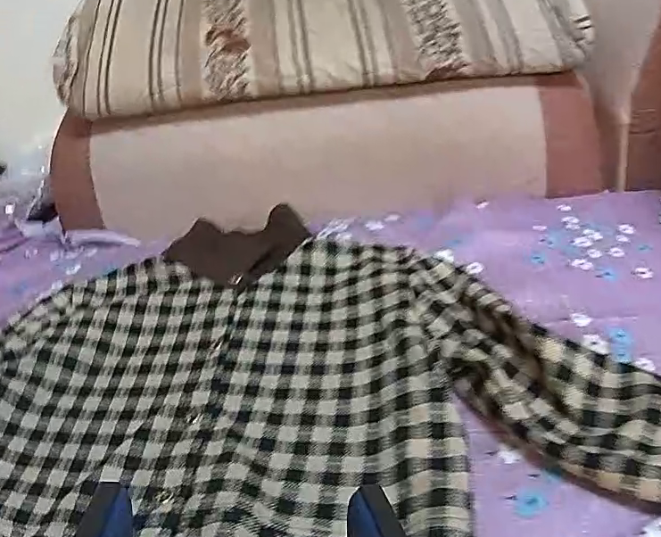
Question: From this vantage point, how far off is point (287, 511)? I need it in m.
Answer: 0.325 meters

Question: Quick check: how far is point (484, 190) from point (133, 354)? I need it in m.
Answer: 0.497 meters

Question: How distant is point (53, 214) from point (279, 22)? I need it in m.
Answer: 0.465 meters

Question: the depth at point (133, 354)? I need it in m.
Answer: 0.495 meters

Question: Going by depth from the camera, is point (53, 214) the nearer one relative to point (410, 400)? (Y/N)
Answer: N

Question: Estimate depth: point (484, 190). I need it in m.
Answer: 0.725 meters

Question: What distance separates point (410, 400) from point (287, 511)? I need it in m.
Answer: 0.116 meters

